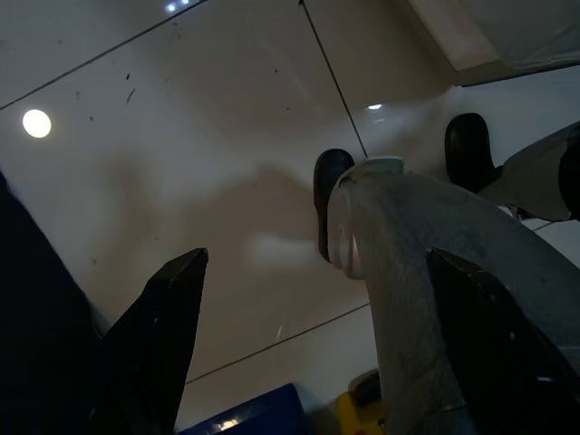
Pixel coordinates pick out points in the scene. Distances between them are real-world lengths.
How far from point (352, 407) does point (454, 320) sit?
65.5 centimetres

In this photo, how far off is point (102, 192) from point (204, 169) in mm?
169

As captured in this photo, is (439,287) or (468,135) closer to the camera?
(439,287)

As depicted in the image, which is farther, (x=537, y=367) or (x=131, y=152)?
(x=131, y=152)

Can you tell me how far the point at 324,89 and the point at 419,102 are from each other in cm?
15.0

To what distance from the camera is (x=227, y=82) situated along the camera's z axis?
1.812 ft

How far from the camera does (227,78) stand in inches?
21.67

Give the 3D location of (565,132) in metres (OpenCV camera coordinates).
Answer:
(0.262, -0.082, 0.341)

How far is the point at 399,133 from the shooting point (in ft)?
1.898

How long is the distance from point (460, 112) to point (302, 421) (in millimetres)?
613

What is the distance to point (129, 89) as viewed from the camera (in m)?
0.552

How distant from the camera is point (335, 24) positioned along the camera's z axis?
0.534 m

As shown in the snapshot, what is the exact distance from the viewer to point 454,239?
153mm

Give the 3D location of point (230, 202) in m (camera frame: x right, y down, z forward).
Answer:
(-0.098, -0.026, 0.597)

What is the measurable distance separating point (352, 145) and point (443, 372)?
0.510 metres

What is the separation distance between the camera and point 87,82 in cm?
54.7

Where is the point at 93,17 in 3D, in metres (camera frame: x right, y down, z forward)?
(-0.288, -0.295, 0.526)

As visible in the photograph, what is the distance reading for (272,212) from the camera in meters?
0.604

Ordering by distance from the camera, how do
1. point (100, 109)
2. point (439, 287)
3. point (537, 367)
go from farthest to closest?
point (100, 109) → point (439, 287) → point (537, 367)

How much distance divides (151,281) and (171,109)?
1.739ft

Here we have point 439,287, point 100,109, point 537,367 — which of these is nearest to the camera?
point 537,367

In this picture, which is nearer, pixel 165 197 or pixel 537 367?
pixel 537 367

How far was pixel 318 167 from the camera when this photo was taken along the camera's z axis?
0.577 meters
